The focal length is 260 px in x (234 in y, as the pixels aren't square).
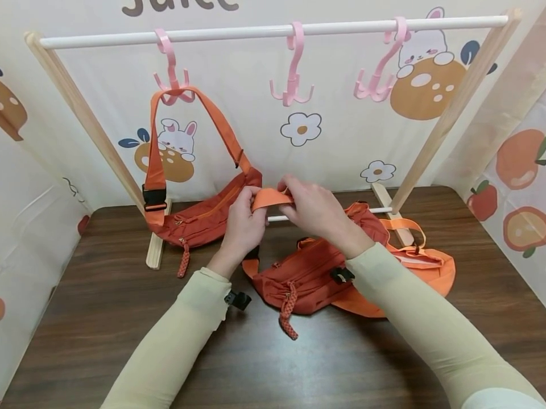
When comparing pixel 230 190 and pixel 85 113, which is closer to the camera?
pixel 85 113

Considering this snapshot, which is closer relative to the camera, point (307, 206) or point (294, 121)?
point (307, 206)

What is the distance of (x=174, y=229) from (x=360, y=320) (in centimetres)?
44.2

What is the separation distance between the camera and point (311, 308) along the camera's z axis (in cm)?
50.0

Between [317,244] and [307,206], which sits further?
[317,244]

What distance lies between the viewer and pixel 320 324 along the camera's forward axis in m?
0.513

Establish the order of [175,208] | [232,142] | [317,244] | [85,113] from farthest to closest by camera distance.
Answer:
1. [175,208]
2. [317,244]
3. [232,142]
4. [85,113]

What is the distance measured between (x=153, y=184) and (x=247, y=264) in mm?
258

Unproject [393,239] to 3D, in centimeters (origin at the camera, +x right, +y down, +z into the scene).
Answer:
(29.1, 9.4, 64.6)

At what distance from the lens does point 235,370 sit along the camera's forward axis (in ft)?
1.478

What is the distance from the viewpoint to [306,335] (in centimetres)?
49.6

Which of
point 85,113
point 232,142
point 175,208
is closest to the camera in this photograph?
point 85,113

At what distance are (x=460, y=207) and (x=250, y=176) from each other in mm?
563

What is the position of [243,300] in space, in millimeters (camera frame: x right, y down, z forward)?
(-52, 186, 456)

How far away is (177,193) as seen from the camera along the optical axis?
69.8 centimetres

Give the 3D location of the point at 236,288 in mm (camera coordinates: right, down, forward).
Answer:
(-76, 195, 547)

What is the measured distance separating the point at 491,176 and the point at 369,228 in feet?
1.047

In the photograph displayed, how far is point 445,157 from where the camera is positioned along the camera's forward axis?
0.672 meters

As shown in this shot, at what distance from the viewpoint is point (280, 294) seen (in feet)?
1.728

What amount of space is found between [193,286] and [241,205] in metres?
0.160

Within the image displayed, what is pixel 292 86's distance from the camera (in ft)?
1.283

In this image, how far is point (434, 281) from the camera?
56.4 centimetres

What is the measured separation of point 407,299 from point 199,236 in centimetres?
43.0
